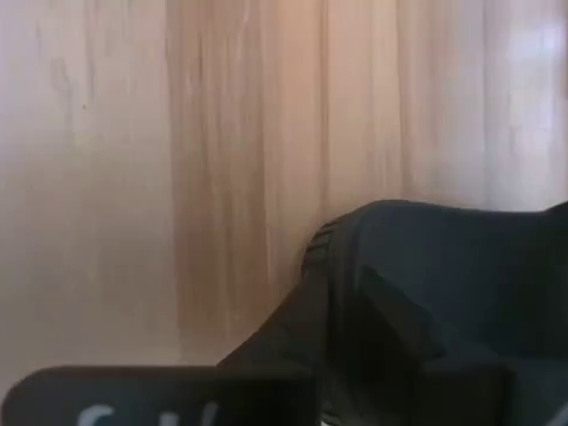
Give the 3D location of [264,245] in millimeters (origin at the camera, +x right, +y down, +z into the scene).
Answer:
(-6, 10, 118)

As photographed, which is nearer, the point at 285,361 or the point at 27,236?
the point at 285,361

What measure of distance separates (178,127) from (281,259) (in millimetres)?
49

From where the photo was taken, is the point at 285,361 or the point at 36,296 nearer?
the point at 285,361

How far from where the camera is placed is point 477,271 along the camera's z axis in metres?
0.14

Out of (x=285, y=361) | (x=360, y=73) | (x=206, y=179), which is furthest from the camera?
(x=360, y=73)

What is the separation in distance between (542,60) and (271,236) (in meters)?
0.19

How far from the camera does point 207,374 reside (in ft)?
0.11

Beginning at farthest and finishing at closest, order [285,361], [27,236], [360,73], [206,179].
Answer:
1. [360,73]
2. [206,179]
3. [27,236]
4. [285,361]

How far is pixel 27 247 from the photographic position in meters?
0.09

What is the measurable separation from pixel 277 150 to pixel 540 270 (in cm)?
11.4

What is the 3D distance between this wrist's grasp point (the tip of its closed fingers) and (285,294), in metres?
0.02

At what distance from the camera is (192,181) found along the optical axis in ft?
0.34

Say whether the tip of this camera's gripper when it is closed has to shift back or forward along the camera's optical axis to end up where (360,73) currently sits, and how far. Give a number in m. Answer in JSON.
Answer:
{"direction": "forward", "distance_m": 0.026}

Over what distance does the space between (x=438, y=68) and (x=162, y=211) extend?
0.13 meters

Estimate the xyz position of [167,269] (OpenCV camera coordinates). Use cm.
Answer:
(-3.0, 1.5, 10.3)

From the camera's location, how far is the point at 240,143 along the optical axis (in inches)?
4.40

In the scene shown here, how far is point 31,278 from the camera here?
87mm

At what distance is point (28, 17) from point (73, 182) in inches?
1.41

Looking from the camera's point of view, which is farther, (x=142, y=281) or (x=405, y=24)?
(x=405, y=24)

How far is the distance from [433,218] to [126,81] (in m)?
0.10

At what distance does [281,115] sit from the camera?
4.66 inches

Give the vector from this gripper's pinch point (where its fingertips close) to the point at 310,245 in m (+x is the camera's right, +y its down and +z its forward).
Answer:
(-0.008, -0.009, 0.014)

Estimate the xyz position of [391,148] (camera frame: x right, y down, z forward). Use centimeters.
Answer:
(4.1, -2.5, 14.5)

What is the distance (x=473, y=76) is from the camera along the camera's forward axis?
0.17m

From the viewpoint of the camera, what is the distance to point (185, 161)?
0.340 ft

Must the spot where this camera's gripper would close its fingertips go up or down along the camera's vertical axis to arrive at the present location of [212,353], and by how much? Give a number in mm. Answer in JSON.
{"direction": "down", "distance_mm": 21}
